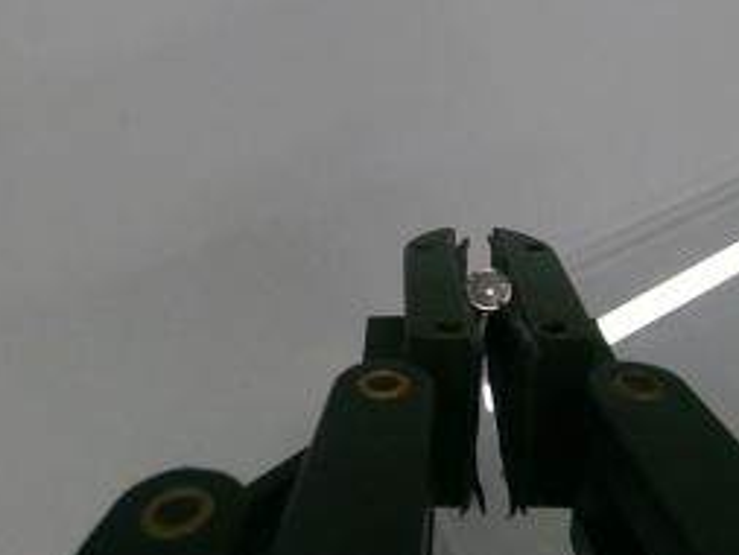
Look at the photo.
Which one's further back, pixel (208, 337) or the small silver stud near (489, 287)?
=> Pixel (208, 337).
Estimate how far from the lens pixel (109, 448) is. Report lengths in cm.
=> 14.7cm.
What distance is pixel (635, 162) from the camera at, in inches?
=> 6.3in.
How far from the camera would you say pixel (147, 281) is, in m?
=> 0.159m.
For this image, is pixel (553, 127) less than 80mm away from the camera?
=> No.
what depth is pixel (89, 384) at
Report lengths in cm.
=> 15.2cm.
